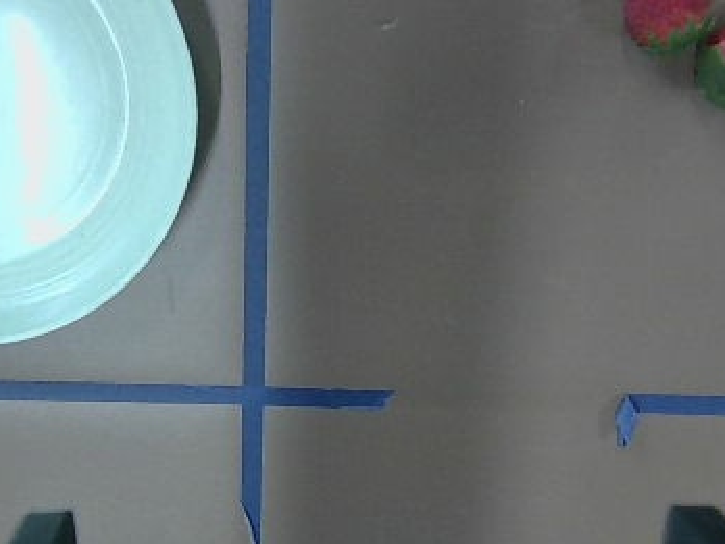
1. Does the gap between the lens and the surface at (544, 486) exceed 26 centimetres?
Yes.
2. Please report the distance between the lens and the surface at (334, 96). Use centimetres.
39.6 centimetres.
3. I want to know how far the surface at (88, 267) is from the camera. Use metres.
0.398 metres.
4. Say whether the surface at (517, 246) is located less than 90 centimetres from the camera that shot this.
Yes.
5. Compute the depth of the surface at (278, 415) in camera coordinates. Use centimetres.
44.3 centimetres.
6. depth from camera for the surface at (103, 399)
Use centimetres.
43.5 centimetres.
